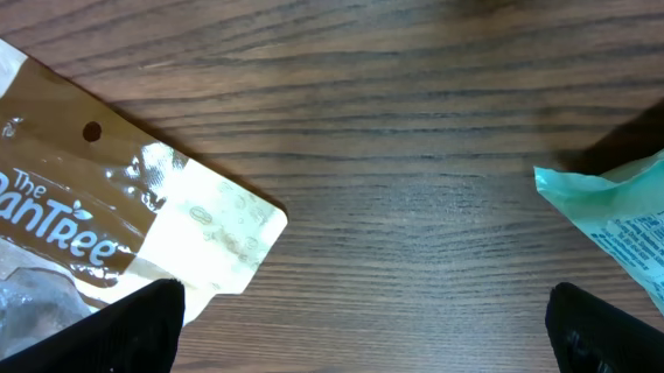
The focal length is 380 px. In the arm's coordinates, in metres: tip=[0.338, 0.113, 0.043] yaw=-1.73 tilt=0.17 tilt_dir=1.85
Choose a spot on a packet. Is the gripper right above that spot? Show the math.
Packet: at (123, 217)
Where the gripper would land: (389, 192)
Offset right in the image ~ -0.107 m
Offset up in the image ~ -0.018 m
Image right, in the arm's axes = (cos(yaw), sin(yaw)) = (cos(-1.73), sin(-1.73)) = (-0.159, -0.987)
Image up, in the arm's axes = (-sin(yaw), cos(yaw)) = (0.987, -0.159)
Move = offset right * image right + offset up * image up = -0.107 * (-0.159, -0.987) + (-0.018) * (0.987, -0.159) = (-0.001, 0.108) m
Target = tip + move = (0.338, 0.113) + (-0.001, 0.108) = (0.337, 0.221) m
Distance to move = sqrt((-0.001)**2 + 0.108**2) = 0.108 m
Lined up (within 0.02 m)? 0.108 >= 0.02, so no
